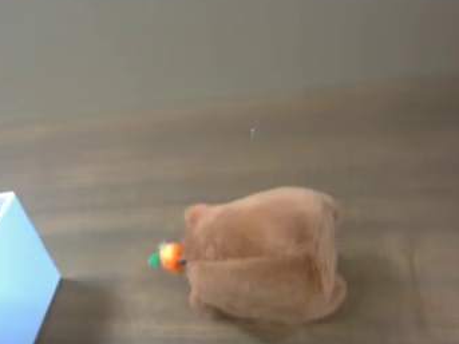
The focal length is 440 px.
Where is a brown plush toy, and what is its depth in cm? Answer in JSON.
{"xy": [257, 248], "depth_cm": 24.2}
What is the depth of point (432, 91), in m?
0.514
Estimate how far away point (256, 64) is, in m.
0.560
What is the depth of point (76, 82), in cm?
61.0
